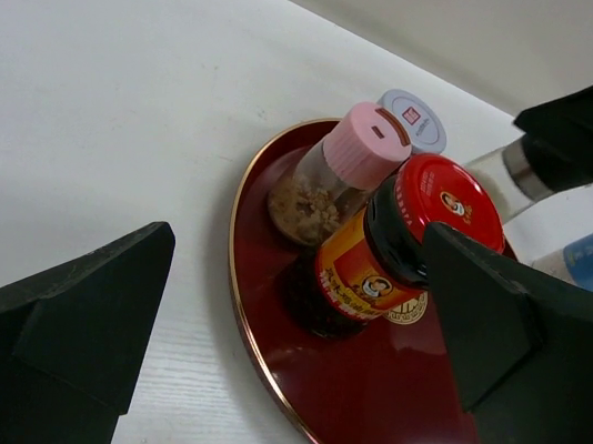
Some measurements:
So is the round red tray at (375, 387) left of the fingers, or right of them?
right
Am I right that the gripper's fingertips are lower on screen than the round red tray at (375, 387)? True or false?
false
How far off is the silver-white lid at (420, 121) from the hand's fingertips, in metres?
0.204
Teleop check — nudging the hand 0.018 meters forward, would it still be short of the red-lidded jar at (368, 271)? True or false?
true
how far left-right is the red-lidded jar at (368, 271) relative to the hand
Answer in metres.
0.036 to the right
